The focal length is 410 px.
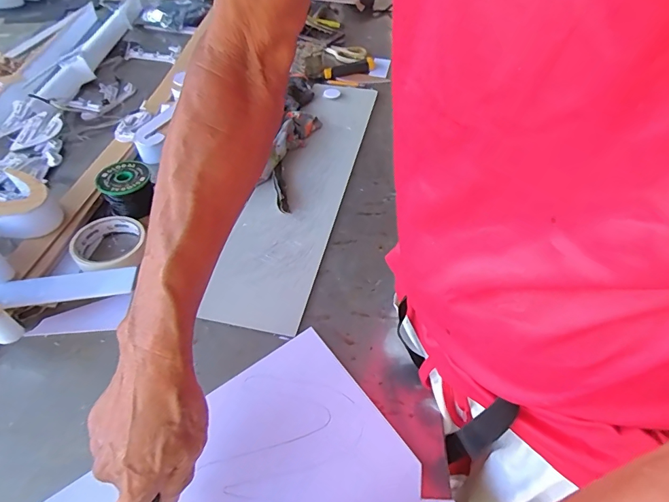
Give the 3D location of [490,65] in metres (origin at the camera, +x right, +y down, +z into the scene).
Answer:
(0.070, -0.082, 0.181)

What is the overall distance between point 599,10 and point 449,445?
390 mm

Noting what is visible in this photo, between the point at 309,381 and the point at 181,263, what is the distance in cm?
21.0

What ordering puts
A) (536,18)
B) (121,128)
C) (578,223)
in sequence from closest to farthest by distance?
(536,18) < (578,223) < (121,128)

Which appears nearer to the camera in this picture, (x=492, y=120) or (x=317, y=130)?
(x=492, y=120)

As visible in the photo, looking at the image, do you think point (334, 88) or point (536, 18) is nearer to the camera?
point (536, 18)

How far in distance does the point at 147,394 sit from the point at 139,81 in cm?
81.1

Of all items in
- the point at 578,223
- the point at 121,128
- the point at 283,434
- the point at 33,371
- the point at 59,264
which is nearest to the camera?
the point at 578,223

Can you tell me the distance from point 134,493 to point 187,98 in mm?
279

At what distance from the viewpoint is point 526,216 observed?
0.216 metres

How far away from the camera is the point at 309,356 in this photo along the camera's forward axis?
1.497ft

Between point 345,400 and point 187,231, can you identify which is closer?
point 187,231

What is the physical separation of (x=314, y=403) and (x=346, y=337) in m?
0.089

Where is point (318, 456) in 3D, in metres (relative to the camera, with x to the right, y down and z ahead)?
(-0.015, 0.193, 0.387)

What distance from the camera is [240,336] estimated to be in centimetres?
47.0

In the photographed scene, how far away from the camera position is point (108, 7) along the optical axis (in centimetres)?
119.2

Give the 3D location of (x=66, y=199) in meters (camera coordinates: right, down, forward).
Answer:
(-0.385, -0.074, 0.601)

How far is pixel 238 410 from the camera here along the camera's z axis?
0.415m

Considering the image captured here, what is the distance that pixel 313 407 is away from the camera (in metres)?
0.418

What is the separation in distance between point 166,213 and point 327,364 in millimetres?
241

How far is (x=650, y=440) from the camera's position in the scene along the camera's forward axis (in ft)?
0.894

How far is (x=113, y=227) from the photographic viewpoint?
58.0cm

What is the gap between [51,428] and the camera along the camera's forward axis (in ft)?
1.341
